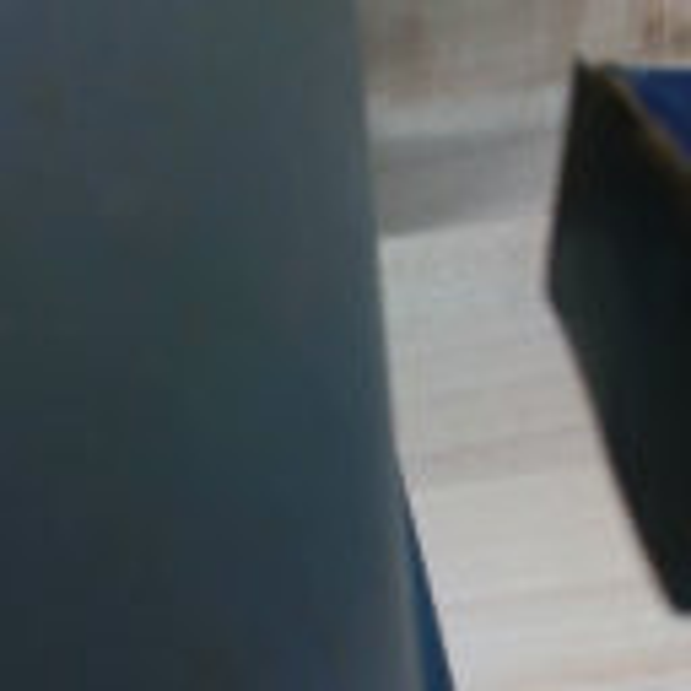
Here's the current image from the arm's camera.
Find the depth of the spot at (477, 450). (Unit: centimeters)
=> 14.4 cm
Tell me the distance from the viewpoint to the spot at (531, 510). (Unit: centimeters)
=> 15.4 cm
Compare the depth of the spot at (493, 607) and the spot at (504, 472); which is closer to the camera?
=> the spot at (504, 472)
